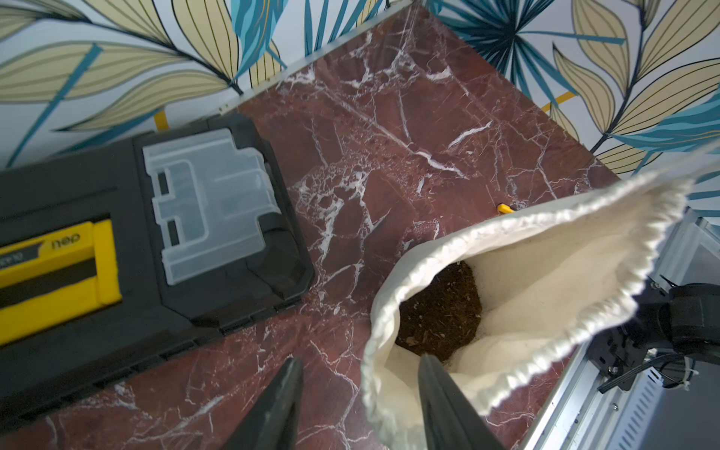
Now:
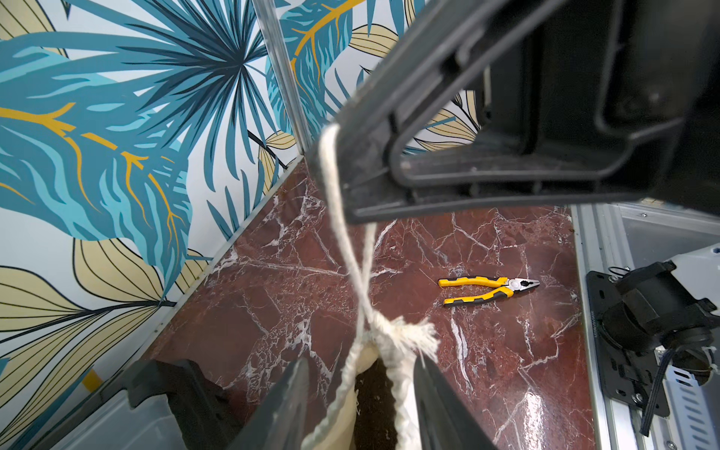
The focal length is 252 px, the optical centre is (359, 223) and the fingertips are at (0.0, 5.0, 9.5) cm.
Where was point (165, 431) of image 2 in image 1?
[262, 182]
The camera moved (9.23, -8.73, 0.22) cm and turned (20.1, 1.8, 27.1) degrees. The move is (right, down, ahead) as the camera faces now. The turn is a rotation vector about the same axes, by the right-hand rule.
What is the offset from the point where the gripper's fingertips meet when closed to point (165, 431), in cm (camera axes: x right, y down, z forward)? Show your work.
In image 1: (262, 182)
Lens distortion: small, but non-square pixels can throw off triangulation
Estimated depth: about 23.6 cm
Right of the camera: about -18.2 cm
Down from the camera: about 18.3 cm
Offset = (right, down, depth) - fingertips = (-18.2, 18.3, 23.6) - (0.0, 5.0, 9.5) = (-18.2, 13.3, 14.1) cm
Is that point where the fingertips would close? no
